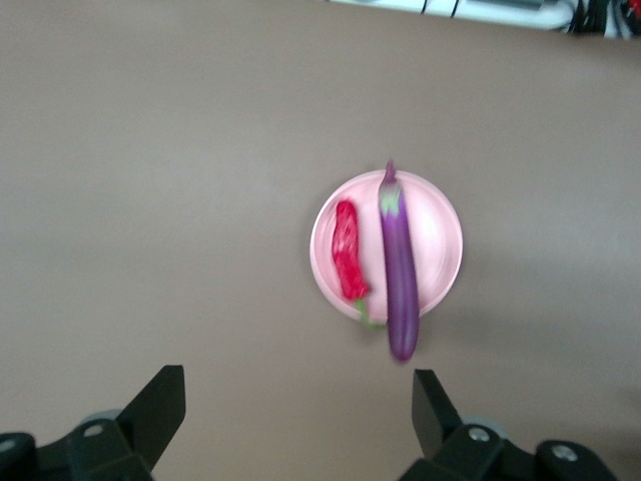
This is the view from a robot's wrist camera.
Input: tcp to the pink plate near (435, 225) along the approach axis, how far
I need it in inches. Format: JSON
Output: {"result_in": 14.4}
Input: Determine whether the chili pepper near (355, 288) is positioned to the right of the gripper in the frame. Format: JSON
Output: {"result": true}
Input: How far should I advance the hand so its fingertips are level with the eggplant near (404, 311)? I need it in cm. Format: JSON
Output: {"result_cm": 31.3}
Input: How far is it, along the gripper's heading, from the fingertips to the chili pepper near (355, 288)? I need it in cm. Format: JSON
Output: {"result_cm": 35.1}
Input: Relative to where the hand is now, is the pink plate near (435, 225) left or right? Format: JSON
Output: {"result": "right"}
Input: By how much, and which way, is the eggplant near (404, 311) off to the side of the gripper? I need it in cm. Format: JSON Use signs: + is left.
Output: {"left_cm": -10.9}
